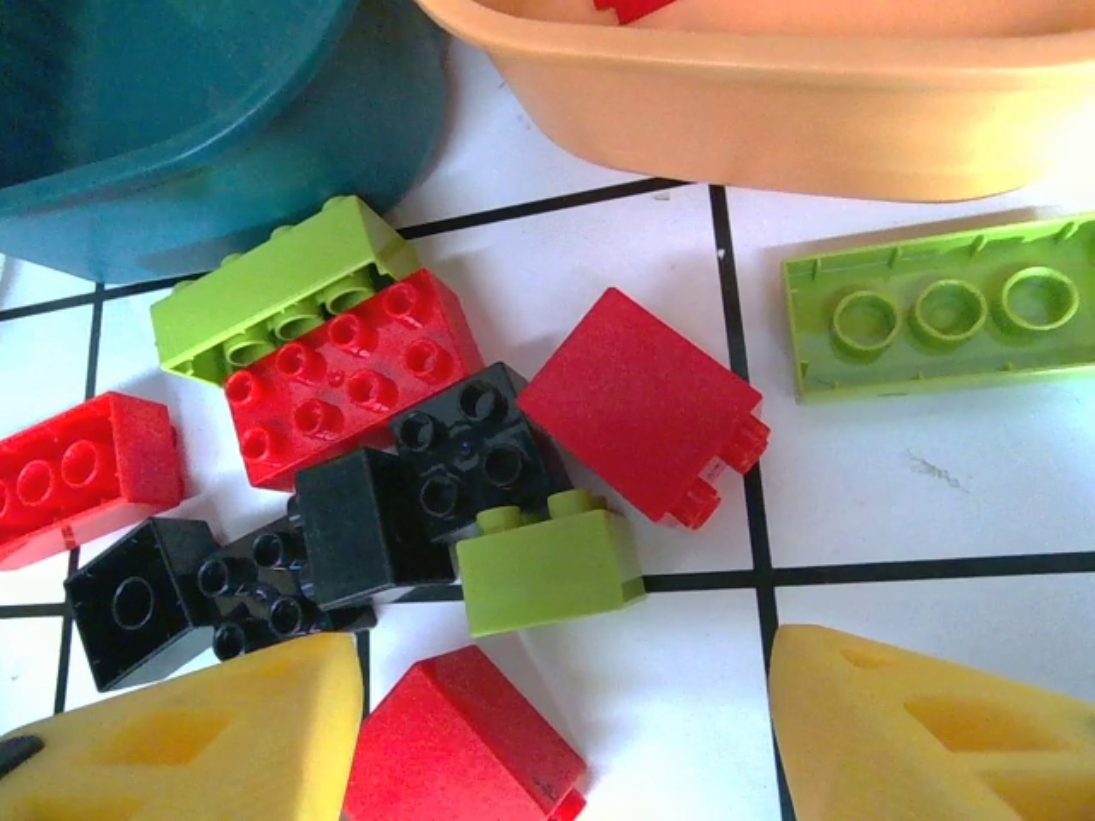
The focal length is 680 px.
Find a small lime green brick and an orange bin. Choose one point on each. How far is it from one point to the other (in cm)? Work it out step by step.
Small lime green brick: at (560, 568), depth ≈ 13.0 cm
Orange bin: at (852, 98), depth ≈ 10.8 cm
Gap across the image ≈ 9.3 cm
Depth gap = 13.0 - 10.8 = 2.2 cm
Straight-line distance = sqrt(gap across the image^2 + depth gap^2) = sqrt(9.3^2 + 2.2^2) = 9.6 cm
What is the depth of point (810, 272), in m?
0.151
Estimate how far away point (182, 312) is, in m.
0.169
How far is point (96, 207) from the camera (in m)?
0.148
